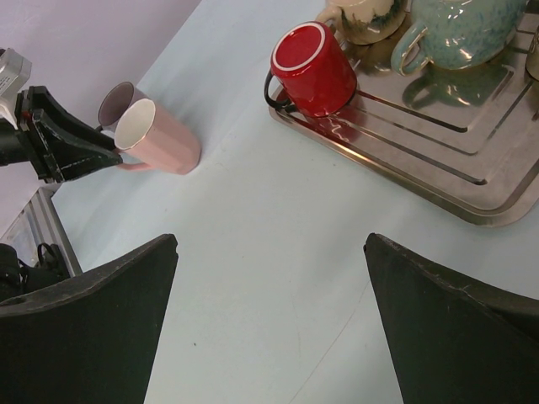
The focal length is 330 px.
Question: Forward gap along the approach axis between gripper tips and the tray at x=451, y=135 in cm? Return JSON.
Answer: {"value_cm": 19.7}

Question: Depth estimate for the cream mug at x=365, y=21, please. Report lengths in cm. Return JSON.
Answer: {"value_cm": 40.2}

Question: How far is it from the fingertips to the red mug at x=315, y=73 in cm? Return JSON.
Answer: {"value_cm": 29.2}

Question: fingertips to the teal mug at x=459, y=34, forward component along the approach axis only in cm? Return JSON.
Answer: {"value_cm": 24.9}

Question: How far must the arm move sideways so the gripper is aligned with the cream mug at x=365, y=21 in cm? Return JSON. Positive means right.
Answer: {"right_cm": 11.5}

